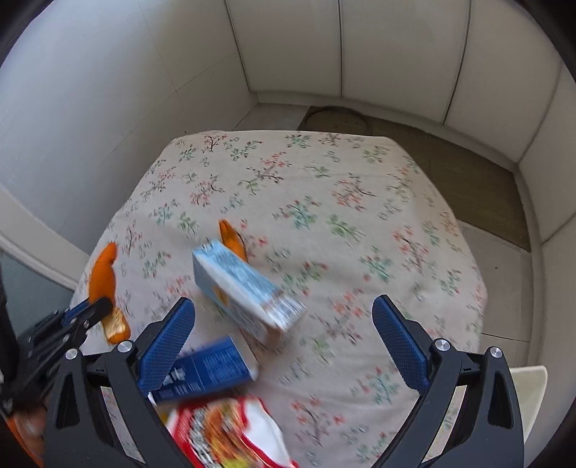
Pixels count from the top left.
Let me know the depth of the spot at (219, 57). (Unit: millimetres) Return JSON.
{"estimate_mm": 570}
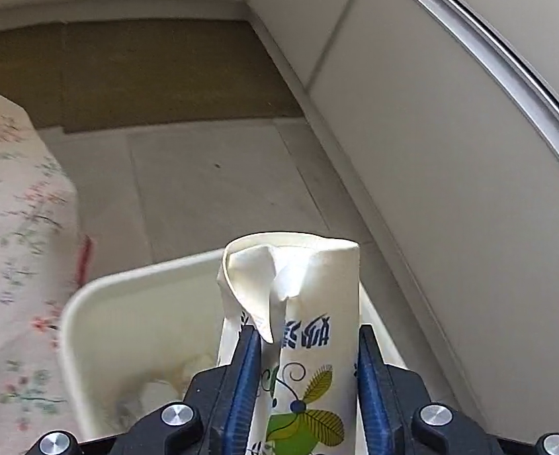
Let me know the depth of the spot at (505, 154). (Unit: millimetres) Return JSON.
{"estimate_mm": 404}
